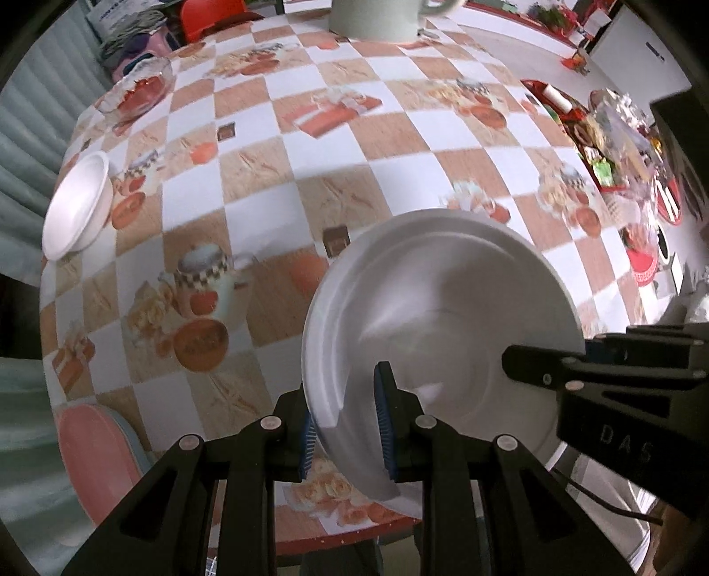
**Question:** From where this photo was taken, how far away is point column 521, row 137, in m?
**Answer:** 0.246

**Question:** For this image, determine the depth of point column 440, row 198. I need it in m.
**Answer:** 0.222

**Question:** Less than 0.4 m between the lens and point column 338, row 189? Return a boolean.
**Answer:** true

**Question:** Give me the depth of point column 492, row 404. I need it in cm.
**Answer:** 13.2

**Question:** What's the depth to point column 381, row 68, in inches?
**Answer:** 10.0

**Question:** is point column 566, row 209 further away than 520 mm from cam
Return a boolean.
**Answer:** false

